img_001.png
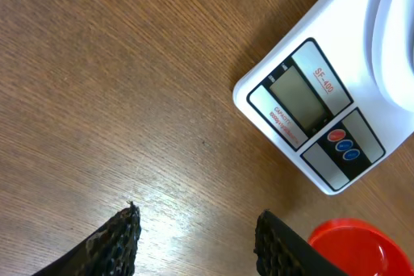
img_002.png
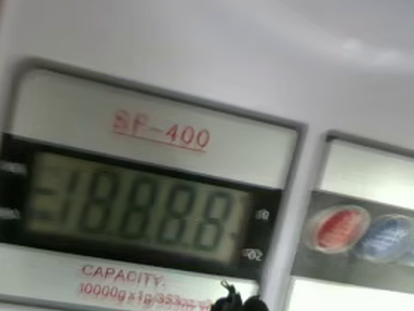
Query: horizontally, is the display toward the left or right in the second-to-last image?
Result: right
